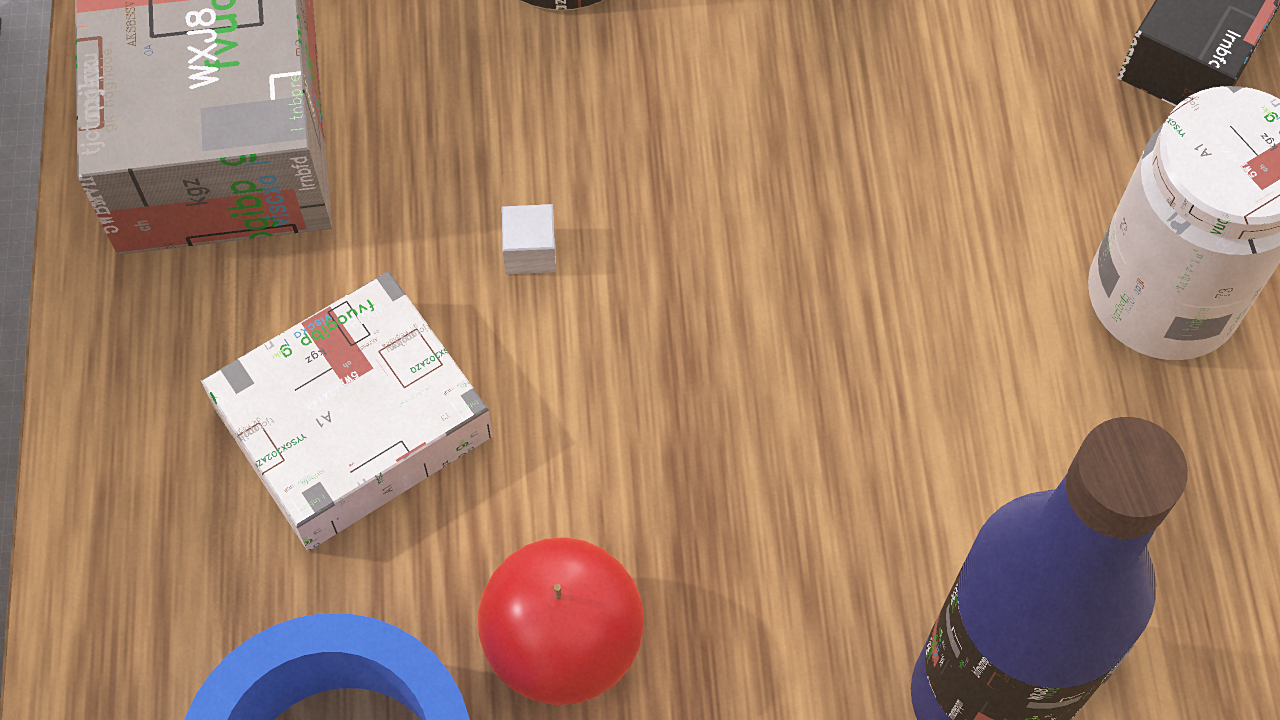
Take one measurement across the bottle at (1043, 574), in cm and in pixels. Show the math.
Real size ≈ 5.9 cm
Opposite edges: (974, 542), (1146, 624)
Apparent size = √((1146 - 974)² + (624 - 542)²) = 191 px
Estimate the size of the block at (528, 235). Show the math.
Real size ≈ 2.9 cm
Opposite edges: (527, 205), (530, 272)
Apparent size = √((530 - 527)² + (272 - 205)²) = 67 px
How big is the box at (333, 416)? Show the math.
Real size ≈ 8.9 cm
Opposite edges: (253, 467), (444, 348)
Apparent size = √((444 - 253)² + (467 - 348)²) = 225 px
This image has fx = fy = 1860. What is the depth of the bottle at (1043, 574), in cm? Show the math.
Distance from the camera = focal length · real size / apparent size = 1860 · 5.9 / 191 = 57.5 cm
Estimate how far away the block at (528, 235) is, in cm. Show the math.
Distance from the camera = focal length · real size / apparent size = 1860 · 2.9 / 67 = 80.5 cm
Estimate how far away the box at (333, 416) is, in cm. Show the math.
Distance from the camera = focal length · real size / apparent size = 1860 · 8.9 / 225 = 73.6 cm
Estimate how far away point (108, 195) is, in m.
0.760
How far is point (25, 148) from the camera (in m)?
1.542
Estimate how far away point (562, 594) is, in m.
0.677
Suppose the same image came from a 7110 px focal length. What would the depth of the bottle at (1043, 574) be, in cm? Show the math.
Distance from the camera = focal length · real size / apparent size = 7110 · 5.9 / 191 = 219.6 cm
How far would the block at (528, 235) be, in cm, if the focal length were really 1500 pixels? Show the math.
Distance from the camera = focal length · real size / apparent size = 1500 · 2.9 / 67 = 64.9 cm
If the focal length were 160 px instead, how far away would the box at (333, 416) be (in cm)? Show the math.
Distance from the camera = focal length · real size / apparent size = 160 · 8.9 / 225 = 6.3 cm
